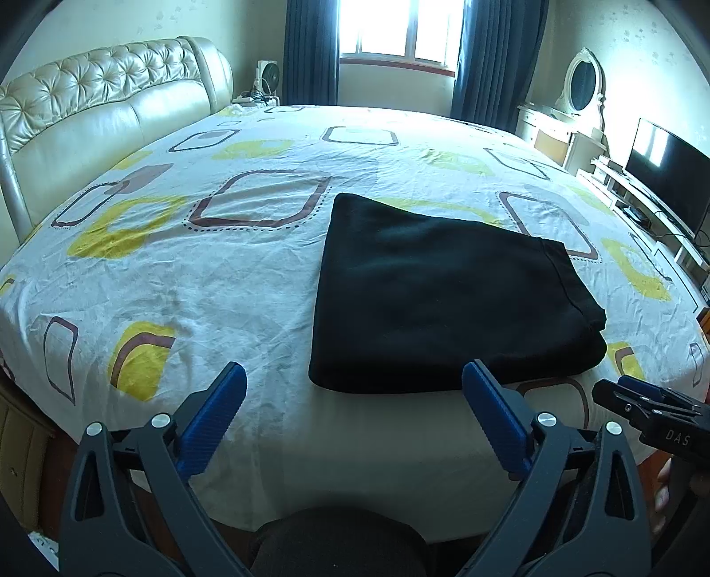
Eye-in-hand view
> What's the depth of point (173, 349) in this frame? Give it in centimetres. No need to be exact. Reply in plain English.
Around 21 cm.
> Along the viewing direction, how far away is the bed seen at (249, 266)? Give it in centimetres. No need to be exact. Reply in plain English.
About 29 cm from the camera.
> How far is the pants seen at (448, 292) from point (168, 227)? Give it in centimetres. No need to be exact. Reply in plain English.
Estimated: 41 cm.
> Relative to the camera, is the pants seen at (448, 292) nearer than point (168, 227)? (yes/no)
Yes
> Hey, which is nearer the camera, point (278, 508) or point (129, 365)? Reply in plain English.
point (278, 508)
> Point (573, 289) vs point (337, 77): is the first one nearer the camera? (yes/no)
Yes
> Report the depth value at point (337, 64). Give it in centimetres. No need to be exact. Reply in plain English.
About 215 cm.
